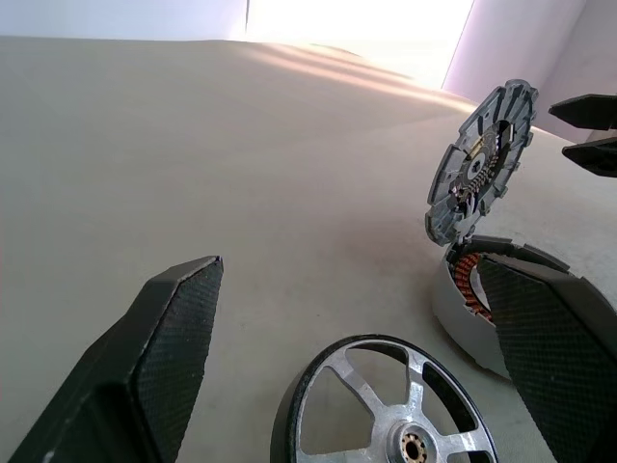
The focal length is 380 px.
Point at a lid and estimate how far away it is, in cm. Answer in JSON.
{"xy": [478, 164], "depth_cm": 19.8}
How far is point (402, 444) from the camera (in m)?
0.12
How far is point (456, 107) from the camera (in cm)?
62.9
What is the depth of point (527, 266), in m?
0.09
